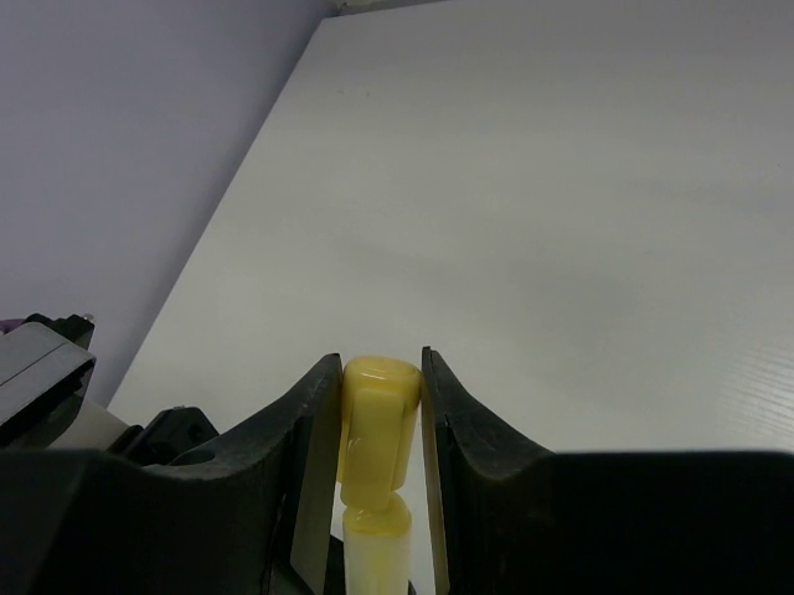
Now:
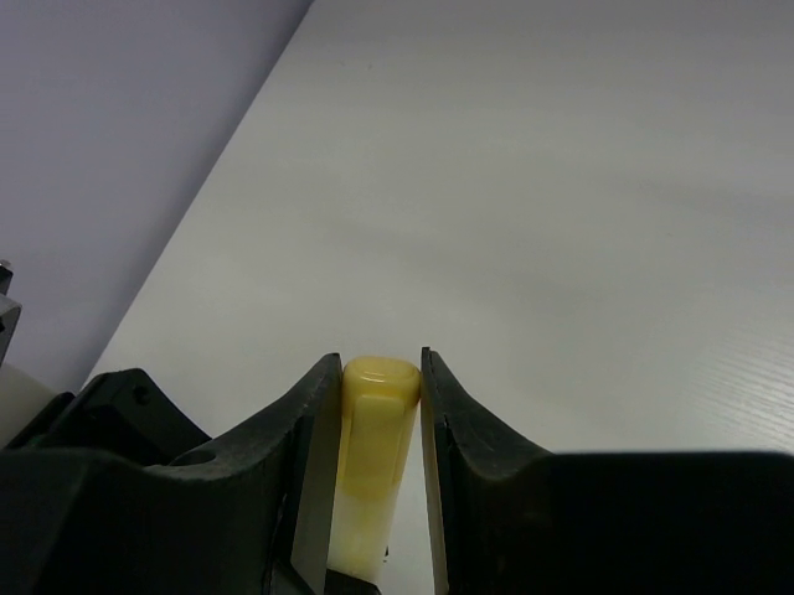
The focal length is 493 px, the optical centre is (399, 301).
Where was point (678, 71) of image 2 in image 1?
[642, 102]
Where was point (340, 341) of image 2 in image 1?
hidden
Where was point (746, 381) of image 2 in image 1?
[713, 400]
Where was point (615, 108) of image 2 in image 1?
[585, 139]
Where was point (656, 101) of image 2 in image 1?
[623, 131]
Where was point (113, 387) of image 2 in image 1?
moved
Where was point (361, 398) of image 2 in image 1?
moved
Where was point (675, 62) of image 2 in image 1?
[639, 94]
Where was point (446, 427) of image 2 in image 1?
on the gripper
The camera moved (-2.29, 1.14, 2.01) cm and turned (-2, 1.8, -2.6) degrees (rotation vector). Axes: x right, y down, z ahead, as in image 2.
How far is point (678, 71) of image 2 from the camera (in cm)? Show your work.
In image 1: (642, 102)
Lens distortion: small
With the camera's turn undone = (642, 102) rotated by (2, -1.8, 2.6) degrees = (635, 96)
Parallax in x = 635 - 678 = -43 px
Pixels from centre = 635 - 399 = 236 px
Depth = (focal length * move right - pixels from centre * move ahead) / parallax = (493 * (-2.29) - 236 * 2.01) / (-43) = (-1128.97 - 474.36) / (-43) = -1603.33 / (-43) = 37.3 cm
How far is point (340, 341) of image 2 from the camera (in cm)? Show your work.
In image 1: hidden, so can't triangulate
Estimated depth ≈ 43.2 cm
